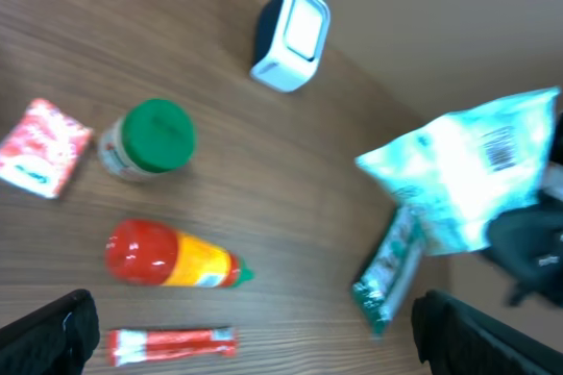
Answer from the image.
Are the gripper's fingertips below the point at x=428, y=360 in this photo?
no
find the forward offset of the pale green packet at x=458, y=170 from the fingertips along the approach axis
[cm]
9.0
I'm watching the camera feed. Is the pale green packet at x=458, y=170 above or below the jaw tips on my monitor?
above
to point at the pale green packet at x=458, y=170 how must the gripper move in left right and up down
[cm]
10.3 right / 0.4 up
